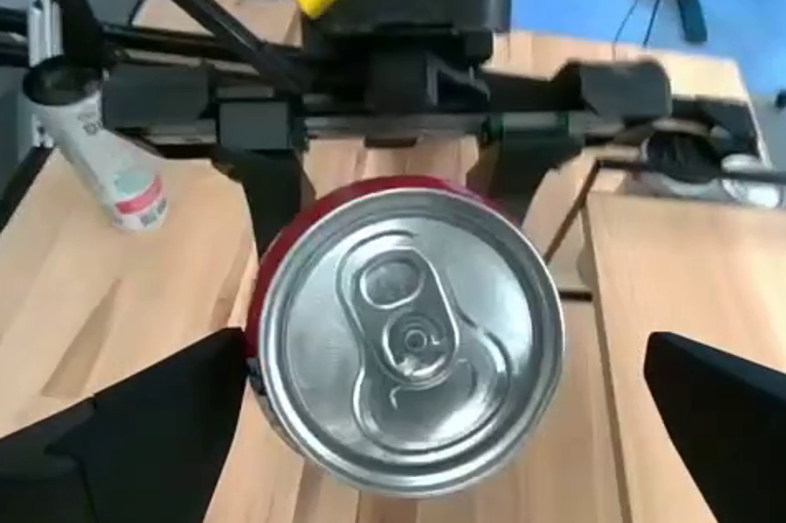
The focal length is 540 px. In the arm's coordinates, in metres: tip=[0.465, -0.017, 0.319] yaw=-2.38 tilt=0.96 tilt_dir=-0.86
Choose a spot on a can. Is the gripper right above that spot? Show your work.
Can: pixel (405, 327)
Spot straight below the gripper: (462, 350)
Error right in the picture ≈ -0.013 m
Error up in the picture ≈ -0.002 m
Picture right, in the arm's axes = (cos(yaw), sin(yaw)) = (cos(-2.38), sin(-2.38)) = (-0.724, -0.690)
Picture up, in the arm's axes = (-sin(yaw), cos(yaw)) = (0.690, -0.724)
Move = error right · picture right + error up · picture up = -0.013 · (-0.724, -0.690) + (-0.002) · (0.690, -0.724) = (0.008, 0.010) m
Target = tip + move = (0.465, -0.017) + (0.008, 0.010) = (0.473, -0.007) m
Length of the move = √(0.008² + 0.010²) = 0.013 m
Lined up (within 0.02 m)? 0.013 < 0.02, so yes
